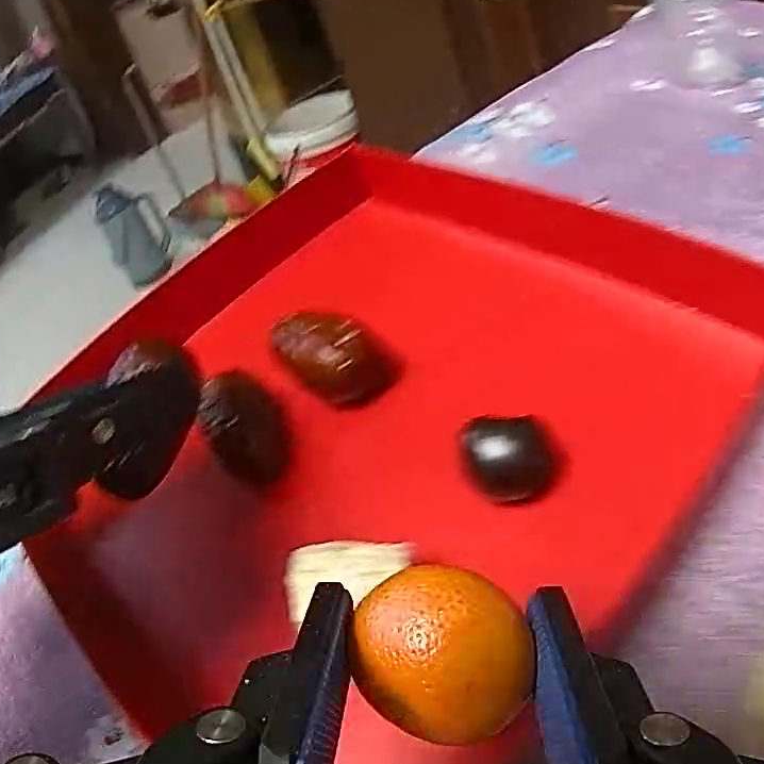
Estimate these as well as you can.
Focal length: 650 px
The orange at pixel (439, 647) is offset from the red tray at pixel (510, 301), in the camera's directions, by 3.0 cm left, 8.8 cm down and 15.5 cm back.
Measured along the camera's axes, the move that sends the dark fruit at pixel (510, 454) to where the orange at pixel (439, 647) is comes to 2.1 cm left, 2.9 cm down and 8.4 cm back.
